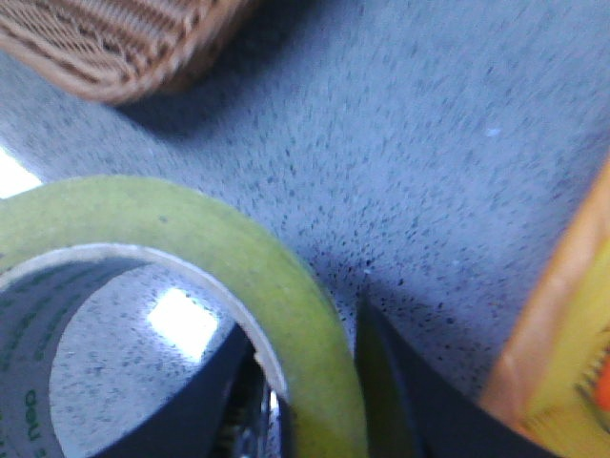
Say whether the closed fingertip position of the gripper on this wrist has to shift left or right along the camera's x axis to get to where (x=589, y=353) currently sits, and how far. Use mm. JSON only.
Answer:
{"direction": "right", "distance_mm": 81}

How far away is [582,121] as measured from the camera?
23.5cm

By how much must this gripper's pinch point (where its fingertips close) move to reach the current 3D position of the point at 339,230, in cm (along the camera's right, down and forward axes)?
(1.6, -2.6, 12.0)

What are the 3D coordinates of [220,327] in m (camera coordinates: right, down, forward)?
(-0.040, 0.054, 0.230)

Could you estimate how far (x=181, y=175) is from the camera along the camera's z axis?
258mm

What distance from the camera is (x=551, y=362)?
0.456 feet

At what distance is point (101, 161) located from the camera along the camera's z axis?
0.268 meters

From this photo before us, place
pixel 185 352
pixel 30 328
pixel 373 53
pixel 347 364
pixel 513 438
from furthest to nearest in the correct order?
pixel 373 53, pixel 185 352, pixel 30 328, pixel 347 364, pixel 513 438

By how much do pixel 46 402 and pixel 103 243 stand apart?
0.076m

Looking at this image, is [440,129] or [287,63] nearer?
[440,129]

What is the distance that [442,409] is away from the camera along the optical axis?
7.2cm

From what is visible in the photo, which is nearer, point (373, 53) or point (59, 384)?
point (59, 384)

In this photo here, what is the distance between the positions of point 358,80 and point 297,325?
0.196 metres

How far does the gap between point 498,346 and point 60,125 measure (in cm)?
26.5

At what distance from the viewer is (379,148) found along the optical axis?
9.75 inches

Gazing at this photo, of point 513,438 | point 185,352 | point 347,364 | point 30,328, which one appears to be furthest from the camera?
point 185,352

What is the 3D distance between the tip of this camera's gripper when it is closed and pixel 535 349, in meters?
0.070

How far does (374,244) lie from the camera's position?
0.232 metres

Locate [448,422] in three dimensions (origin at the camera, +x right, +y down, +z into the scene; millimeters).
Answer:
(21, 30, 69)

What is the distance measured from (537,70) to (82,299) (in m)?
0.240

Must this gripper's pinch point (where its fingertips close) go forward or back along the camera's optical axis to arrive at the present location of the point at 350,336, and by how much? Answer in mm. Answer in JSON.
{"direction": "forward", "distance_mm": 106}

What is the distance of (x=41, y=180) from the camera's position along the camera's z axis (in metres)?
0.269

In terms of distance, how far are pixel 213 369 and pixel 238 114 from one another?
7.88 inches

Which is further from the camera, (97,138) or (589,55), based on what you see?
(97,138)

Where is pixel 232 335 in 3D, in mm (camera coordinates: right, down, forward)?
(-15, 25, 100)

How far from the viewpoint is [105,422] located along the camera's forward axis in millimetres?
223

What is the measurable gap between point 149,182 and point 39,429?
81 mm
